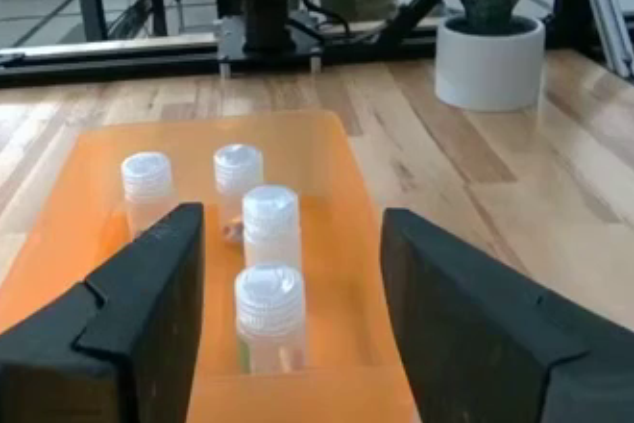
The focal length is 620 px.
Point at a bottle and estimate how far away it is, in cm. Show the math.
Position in the image: (237, 158)
Endpoints: (238, 145), (238, 243)
Apparent span = 243 − 145 = 98 px
True span ≈ 6.8 cm
Distance = focal length × true span / apparent span = 620 × 6.8 / 98 = 43.0 cm
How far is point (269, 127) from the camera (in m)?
0.470
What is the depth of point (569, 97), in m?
0.609
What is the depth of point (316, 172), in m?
0.475
